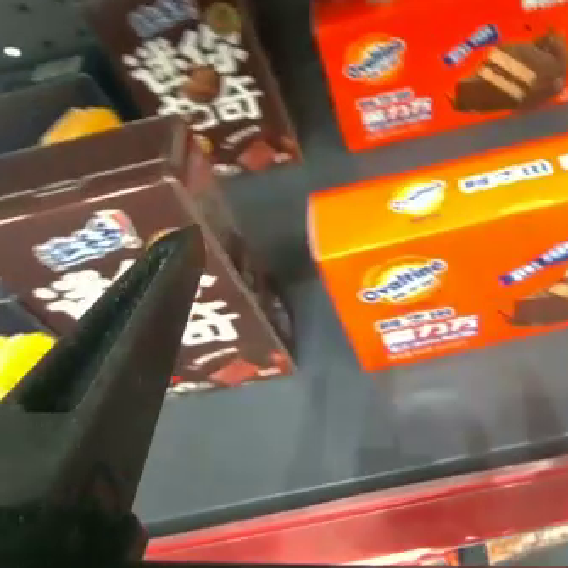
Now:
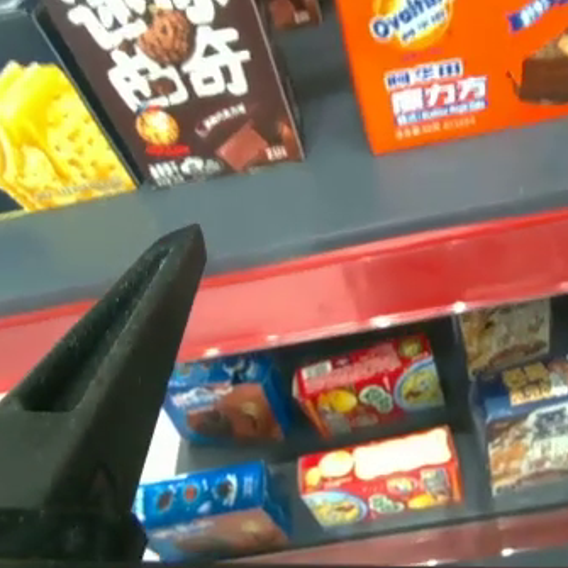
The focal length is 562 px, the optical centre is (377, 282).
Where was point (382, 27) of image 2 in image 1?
[371, 295]
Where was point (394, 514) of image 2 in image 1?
out of view
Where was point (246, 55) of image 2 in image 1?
[235, 315]
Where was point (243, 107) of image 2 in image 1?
[233, 348]
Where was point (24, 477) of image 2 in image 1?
on the gripper
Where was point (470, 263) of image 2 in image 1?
[467, 512]
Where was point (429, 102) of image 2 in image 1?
[421, 335]
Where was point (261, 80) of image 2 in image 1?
[251, 329]
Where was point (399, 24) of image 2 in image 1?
[388, 291]
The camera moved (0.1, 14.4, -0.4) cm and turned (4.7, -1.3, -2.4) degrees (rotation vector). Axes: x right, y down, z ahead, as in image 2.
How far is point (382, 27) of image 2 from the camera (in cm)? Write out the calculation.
Match in image 1: (371, 295)
Lens distortion: small
Corrected for the turn = (371, 295) rotated by (-4.7, 1.3, 2.4) degrees = (382, 341)
Shift in y = 341 - 27 = 314 px
Pixels from centre = 341 - 282 = 59 px
Depth = (focal length · move down - pixels from centre · move ahead) / shift = (562 · 14.4 - 59 · (-0.4)) / 314 = (8092.8 - (-23.6)) / 314 = 8116.4 / 314 = 25.8 cm
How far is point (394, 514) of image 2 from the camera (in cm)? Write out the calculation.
Match in image 1: out of view, so can't triangulate
Estimated depth ≈ 59.0 cm
